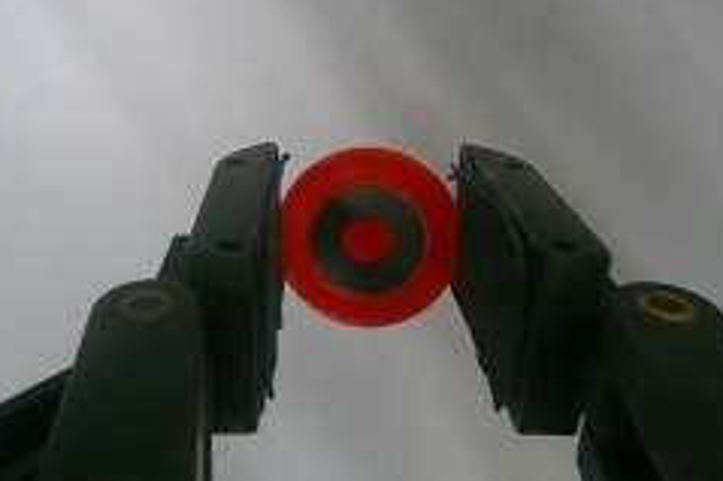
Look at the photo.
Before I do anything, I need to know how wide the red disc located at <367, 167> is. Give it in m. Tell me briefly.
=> The real-world width of the red disc located at <367, 167> is close to 0.023 meters.
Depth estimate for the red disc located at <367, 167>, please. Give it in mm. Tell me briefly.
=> Looking through the camera, the red disc located at <367, 167> is about 87 millimeters away.
